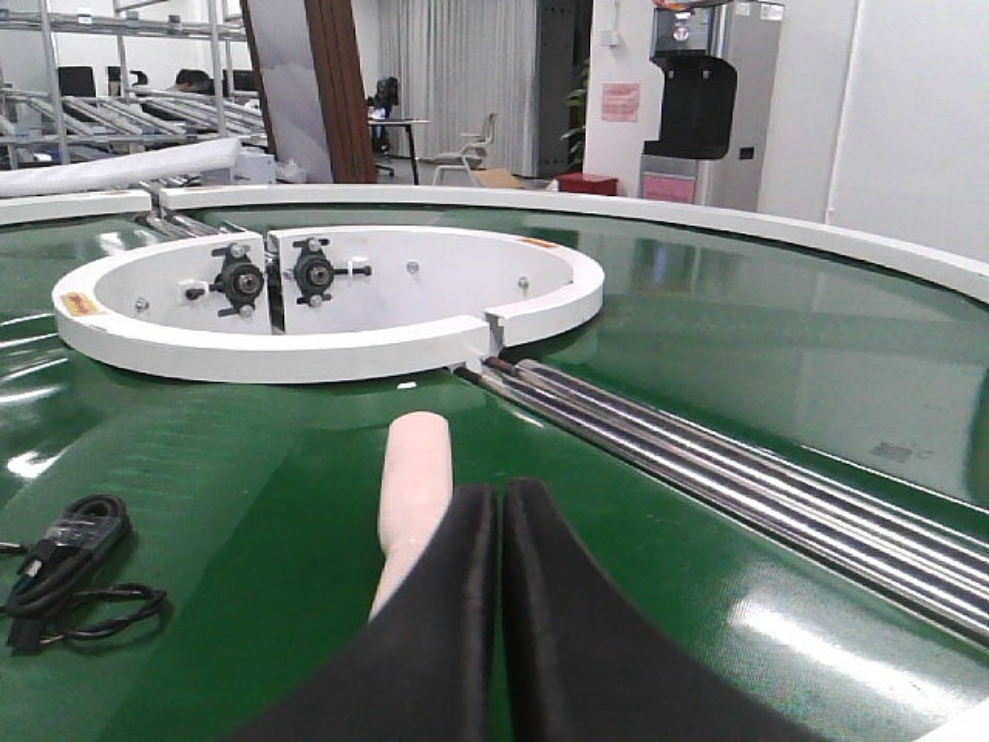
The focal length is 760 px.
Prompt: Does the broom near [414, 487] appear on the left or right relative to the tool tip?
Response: left

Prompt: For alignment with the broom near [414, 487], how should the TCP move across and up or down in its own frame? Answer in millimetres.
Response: 39 mm to the left and 139 mm down

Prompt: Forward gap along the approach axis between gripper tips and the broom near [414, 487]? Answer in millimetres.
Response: 239 mm

